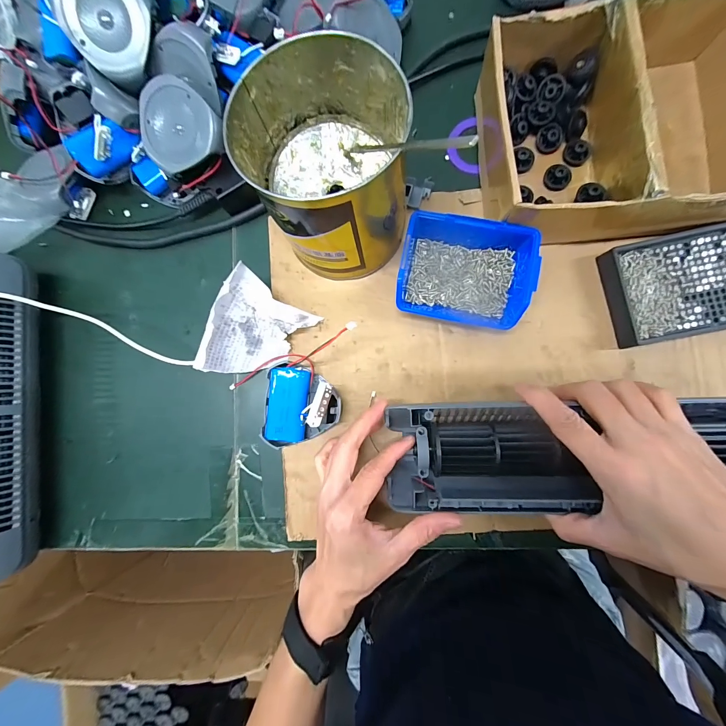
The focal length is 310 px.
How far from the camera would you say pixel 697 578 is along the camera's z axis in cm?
17.7

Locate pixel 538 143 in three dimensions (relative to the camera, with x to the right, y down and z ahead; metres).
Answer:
(0.170, -0.212, 0.304)

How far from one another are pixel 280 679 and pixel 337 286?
340 millimetres

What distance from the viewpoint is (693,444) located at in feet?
0.651

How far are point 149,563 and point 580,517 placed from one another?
965 millimetres

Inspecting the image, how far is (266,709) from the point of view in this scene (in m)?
0.247

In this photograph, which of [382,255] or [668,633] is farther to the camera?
[668,633]

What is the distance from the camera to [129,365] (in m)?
0.336

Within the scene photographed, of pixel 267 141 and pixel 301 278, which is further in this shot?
pixel 301 278

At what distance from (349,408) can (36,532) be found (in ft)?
1.082

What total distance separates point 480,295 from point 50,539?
49.3cm

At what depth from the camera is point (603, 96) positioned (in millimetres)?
276

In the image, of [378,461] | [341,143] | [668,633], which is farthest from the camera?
[668,633]

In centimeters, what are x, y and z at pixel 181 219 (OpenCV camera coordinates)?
(-19.5, -15.4, 33.9)

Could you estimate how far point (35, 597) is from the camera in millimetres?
594

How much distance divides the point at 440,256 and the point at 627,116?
0.559 ft

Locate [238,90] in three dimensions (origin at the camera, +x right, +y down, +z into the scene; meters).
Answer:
(-0.084, -0.184, 0.212)

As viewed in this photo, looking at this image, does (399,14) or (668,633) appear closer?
(399,14)

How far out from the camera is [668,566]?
0.604ft

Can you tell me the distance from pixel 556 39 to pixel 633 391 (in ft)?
0.988

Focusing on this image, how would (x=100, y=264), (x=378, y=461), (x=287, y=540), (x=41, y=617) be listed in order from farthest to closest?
(x=41, y=617) > (x=100, y=264) > (x=287, y=540) > (x=378, y=461)

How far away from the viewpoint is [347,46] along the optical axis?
21.4cm

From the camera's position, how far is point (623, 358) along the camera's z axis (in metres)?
0.291
